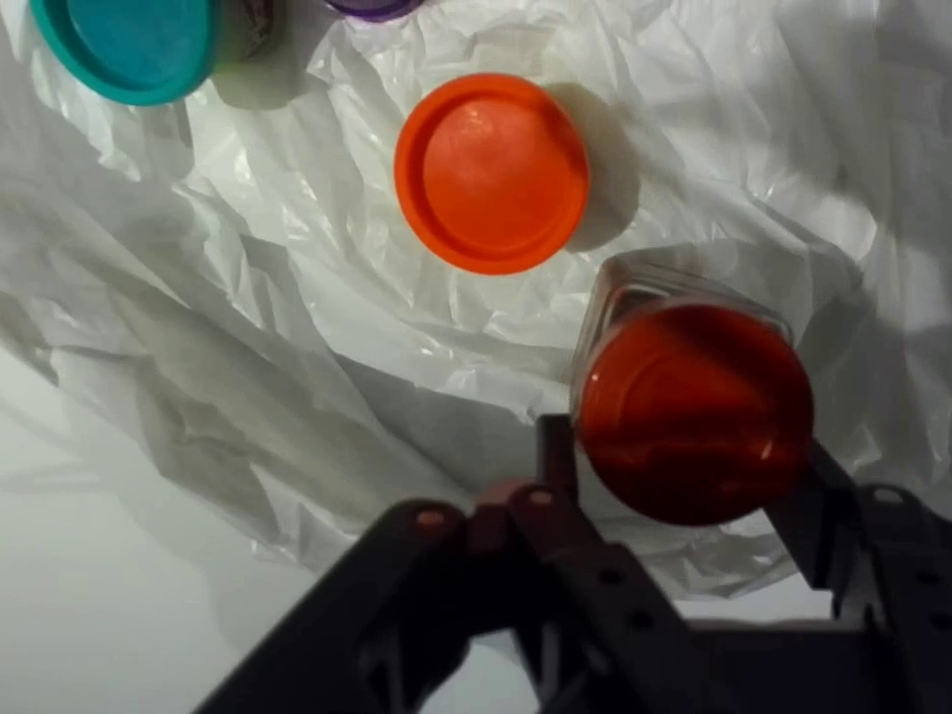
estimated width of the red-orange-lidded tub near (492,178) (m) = 0.051
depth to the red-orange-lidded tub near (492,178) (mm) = 192
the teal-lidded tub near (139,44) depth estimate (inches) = 7.6
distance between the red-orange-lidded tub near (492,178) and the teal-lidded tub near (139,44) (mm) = 100
